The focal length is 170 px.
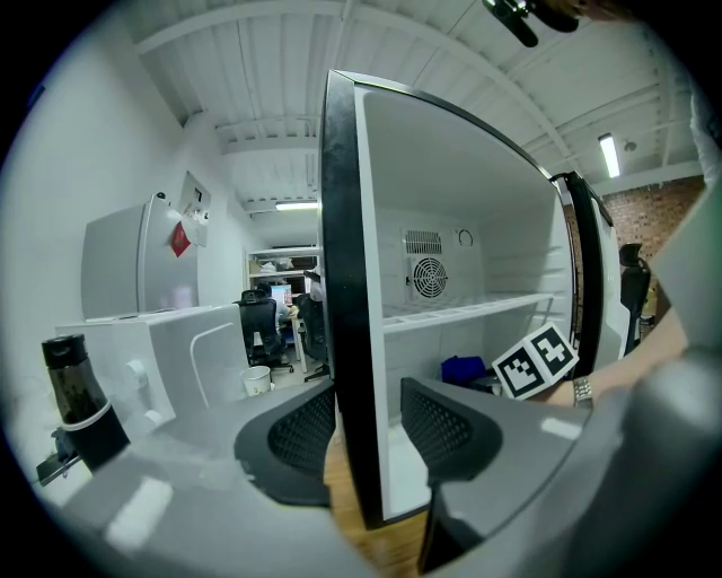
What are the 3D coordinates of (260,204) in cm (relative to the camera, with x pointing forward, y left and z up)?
(277.2, 209.5, 174.2)

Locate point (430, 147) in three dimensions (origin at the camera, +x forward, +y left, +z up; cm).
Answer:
(14.9, -7.0, 16.5)

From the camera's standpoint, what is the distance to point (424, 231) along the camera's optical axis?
33.7 cm

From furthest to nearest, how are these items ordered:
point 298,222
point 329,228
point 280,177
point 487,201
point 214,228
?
point 298,222
point 280,177
point 214,228
point 487,201
point 329,228

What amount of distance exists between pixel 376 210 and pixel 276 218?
12.297 ft

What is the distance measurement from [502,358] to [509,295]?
0.209 metres

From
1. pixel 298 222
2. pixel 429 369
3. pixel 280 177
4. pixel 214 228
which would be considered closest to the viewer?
pixel 429 369

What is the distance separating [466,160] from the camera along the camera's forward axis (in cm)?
16.7

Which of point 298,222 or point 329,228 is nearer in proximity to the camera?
point 329,228

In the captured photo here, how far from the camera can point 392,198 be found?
0.269m

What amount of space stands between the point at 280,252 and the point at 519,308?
11.193ft

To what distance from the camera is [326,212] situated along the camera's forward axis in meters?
0.081

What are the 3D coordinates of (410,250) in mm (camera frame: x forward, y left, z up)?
(327, -84, 88)

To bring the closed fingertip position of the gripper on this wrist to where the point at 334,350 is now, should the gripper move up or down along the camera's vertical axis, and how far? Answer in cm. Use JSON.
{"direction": "up", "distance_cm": 2.5}

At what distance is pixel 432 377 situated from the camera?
1.148 feet

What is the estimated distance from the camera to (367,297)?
8.7 cm

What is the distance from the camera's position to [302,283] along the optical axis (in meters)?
3.312

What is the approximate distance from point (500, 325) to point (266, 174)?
10.507 ft

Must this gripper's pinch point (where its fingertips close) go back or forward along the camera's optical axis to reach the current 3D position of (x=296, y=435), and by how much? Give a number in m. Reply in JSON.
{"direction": "back", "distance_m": 0.051}

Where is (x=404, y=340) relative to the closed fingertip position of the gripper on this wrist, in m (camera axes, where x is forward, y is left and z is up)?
(0.222, -0.066, -0.039)

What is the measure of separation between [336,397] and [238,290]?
3.046 metres

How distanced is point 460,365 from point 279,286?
313.9 centimetres

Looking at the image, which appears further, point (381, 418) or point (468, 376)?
point (468, 376)

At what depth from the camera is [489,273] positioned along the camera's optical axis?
0.364 meters

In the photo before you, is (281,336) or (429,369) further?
(281,336)

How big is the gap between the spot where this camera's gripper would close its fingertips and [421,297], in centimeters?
24.0

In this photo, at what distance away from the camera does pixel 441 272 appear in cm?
33.7
